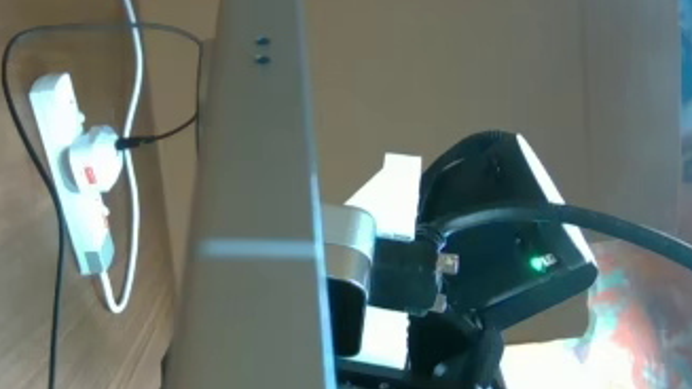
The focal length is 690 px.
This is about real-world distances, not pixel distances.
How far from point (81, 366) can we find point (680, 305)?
2.651 metres

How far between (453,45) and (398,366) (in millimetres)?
856

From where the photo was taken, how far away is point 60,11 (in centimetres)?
65.1

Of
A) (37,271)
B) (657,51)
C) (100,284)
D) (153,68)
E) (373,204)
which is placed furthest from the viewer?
(657,51)

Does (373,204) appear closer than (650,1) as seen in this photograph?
Yes

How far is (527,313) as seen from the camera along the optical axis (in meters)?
0.283

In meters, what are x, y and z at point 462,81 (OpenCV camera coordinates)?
(0.168, -0.168, 1.037)

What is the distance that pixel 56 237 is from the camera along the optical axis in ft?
1.967

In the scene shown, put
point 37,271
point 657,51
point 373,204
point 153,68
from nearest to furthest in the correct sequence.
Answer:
point 373,204 → point 37,271 → point 153,68 → point 657,51

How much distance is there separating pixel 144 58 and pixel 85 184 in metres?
0.430

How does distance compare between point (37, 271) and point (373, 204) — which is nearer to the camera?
point (373, 204)

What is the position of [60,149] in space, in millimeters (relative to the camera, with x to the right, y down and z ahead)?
(-255, -40, 586)

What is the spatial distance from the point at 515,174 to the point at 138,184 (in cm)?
72.2

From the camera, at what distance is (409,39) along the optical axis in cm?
101.3

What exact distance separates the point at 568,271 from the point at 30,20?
51.5cm

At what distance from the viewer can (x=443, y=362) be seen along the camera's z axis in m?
0.286

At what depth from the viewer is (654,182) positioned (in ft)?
3.614

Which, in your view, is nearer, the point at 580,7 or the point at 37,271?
the point at 37,271

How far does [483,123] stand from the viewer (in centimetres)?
105.7

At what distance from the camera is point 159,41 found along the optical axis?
97.4 cm

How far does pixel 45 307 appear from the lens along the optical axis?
56.8 centimetres

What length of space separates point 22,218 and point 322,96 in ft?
1.856

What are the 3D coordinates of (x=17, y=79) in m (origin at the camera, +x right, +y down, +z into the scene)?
(-0.275, -0.097, 0.544)
